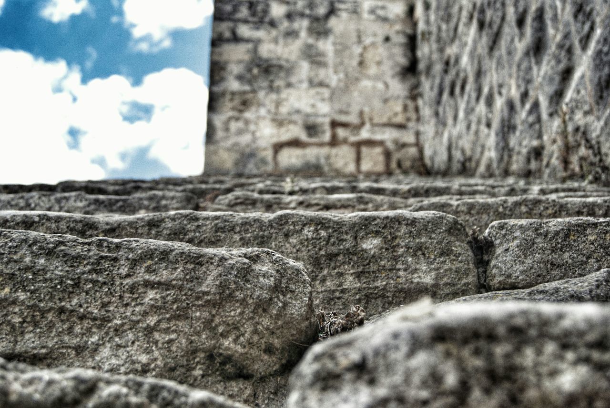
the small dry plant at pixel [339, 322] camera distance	49.1 inches.
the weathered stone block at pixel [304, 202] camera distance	74.5 inches.
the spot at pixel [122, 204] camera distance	76.9 inches.
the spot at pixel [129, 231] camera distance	58.3 inches.
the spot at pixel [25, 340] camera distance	45.9 inches.
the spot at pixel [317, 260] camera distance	55.0 inches.
